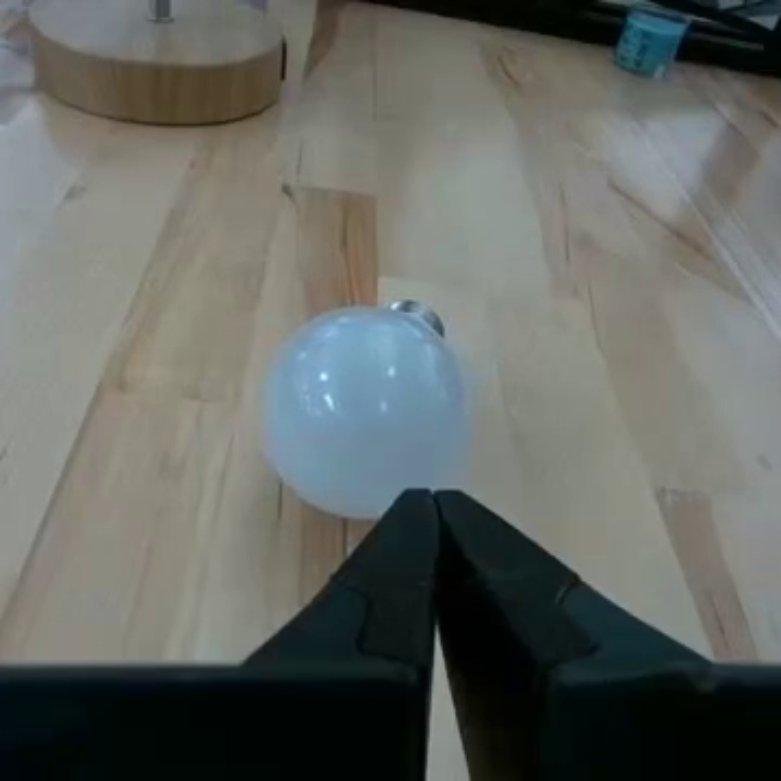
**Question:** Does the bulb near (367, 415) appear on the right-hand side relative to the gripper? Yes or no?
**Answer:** no

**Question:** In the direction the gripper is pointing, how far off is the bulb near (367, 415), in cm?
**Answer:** 5.5 cm

